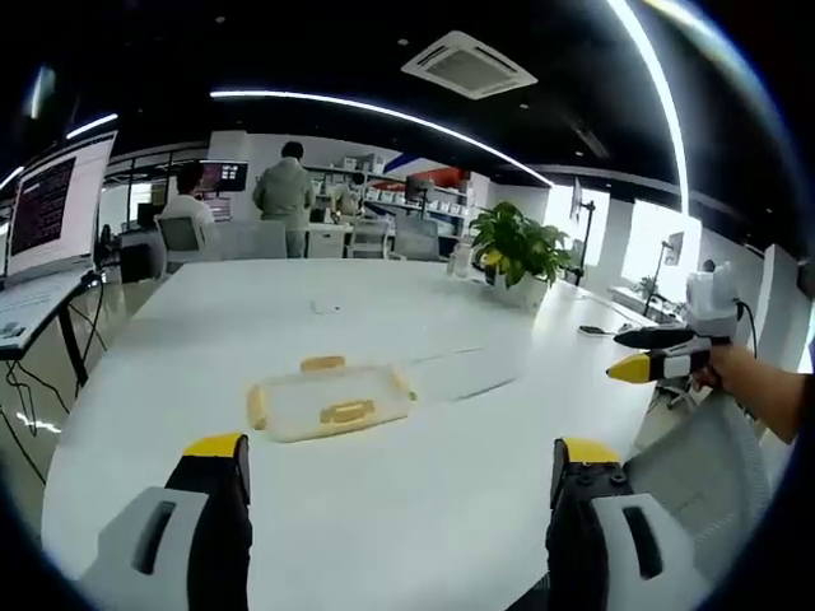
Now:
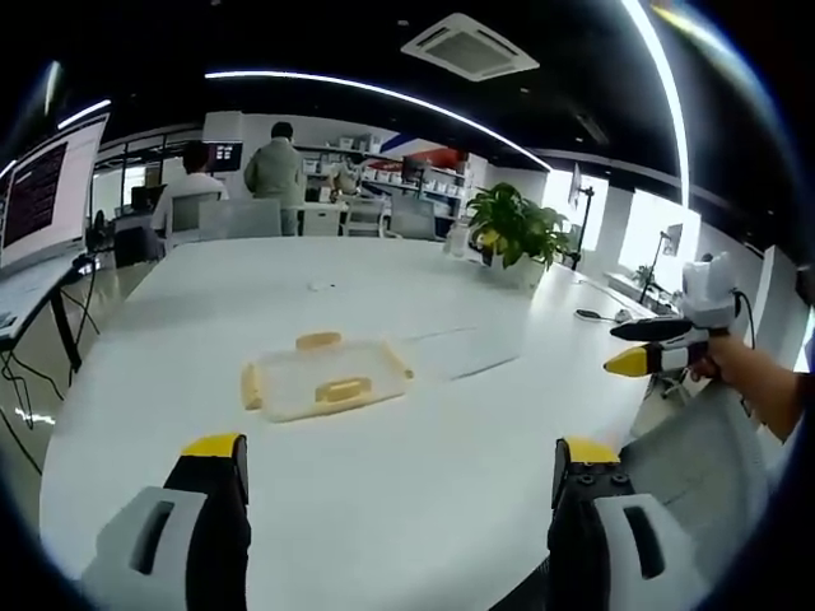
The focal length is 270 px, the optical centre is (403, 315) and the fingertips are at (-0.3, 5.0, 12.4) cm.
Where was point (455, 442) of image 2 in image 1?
[457, 461]
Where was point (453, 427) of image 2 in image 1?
[456, 447]
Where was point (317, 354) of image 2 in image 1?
[322, 377]
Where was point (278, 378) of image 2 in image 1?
[282, 400]
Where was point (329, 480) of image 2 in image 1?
[333, 498]
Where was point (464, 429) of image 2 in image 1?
[466, 449]
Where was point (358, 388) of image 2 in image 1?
[362, 411]
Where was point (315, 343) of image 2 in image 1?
[319, 366]
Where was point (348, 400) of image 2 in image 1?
[352, 422]
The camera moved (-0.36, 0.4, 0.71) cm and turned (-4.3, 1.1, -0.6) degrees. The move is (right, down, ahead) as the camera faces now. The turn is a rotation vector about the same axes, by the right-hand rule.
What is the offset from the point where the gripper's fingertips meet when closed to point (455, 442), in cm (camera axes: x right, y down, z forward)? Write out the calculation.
Same point in image 1: (457, 461)
Lens distortion: too large to triangulate
Depth by eye ≈ 24.8 cm
Right of the camera ≈ 5.2 cm
Down from the camera ≈ 12.9 cm
Offset = (right, down, depth) - fingertips = (5.2, 12.9, 24.8) - (-0.3, 5.0, 12.4) = (5.5, 7.9, 12.4) cm
Would closing now pinch that exact spot? no
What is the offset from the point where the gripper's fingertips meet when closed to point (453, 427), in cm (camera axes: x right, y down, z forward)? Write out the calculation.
Same point in image 1: (456, 447)
Lens distortion: small
Corrected for the turn = (456, 447) rotated by (4.3, -1.1, 0.6) degrees = (448, 423)
Disparity in x = 448 - 453 = -5 px, too small to triangulate
Depth by eye ≈ 26.8 cm
Right of the camera ≈ 5.4 cm
Down from the camera ≈ 12.0 cm
Offset = (right, down, depth) - fingertips = (5.4, 12.0, 26.8) - (-0.3, 5.0, 12.4) = (5.7, 7.0, 14.4) cm
Would closing now pinch that exact spot? no
